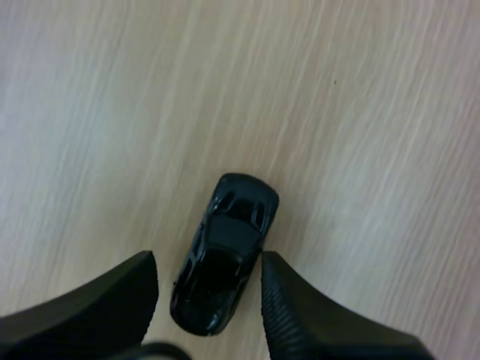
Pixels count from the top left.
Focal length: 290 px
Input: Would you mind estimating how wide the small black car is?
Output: 2.8 centimetres
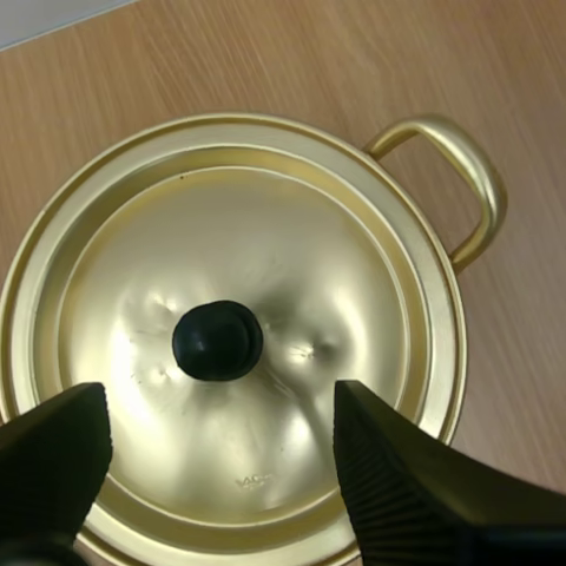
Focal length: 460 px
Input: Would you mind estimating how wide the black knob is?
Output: 3.0 centimetres
